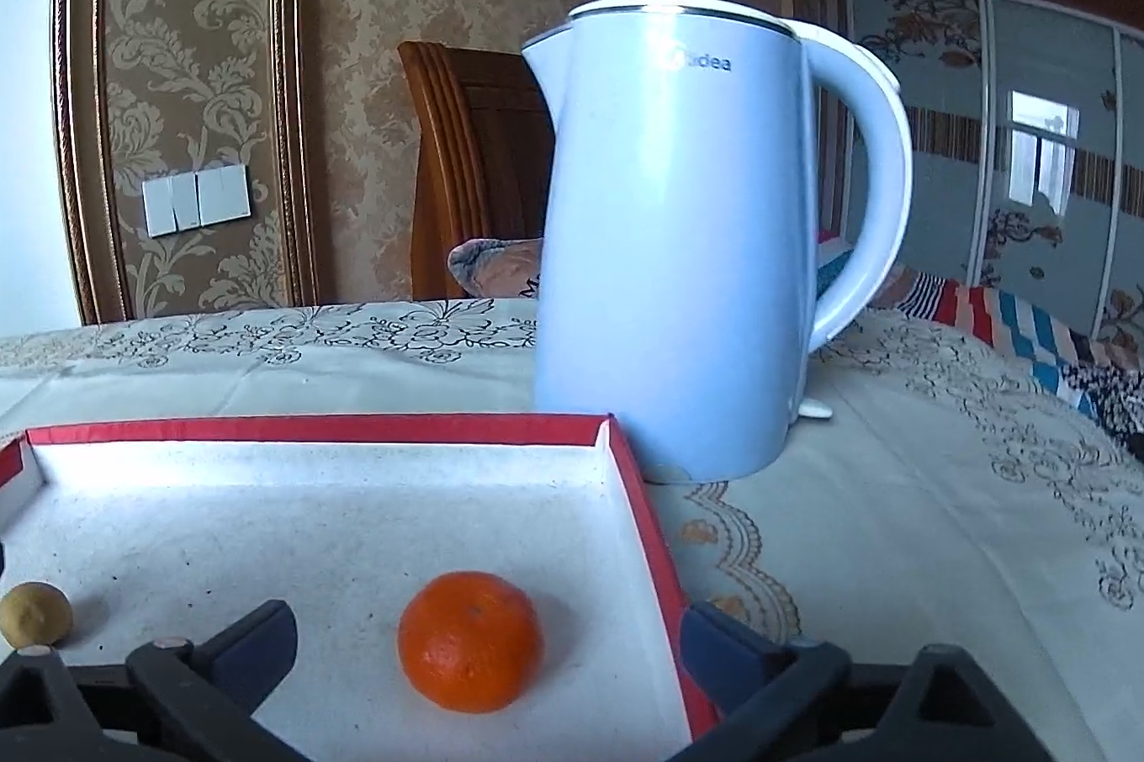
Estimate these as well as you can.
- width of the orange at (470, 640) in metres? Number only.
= 0.041
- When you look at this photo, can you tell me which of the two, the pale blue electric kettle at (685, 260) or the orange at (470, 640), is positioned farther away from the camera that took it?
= pale blue electric kettle
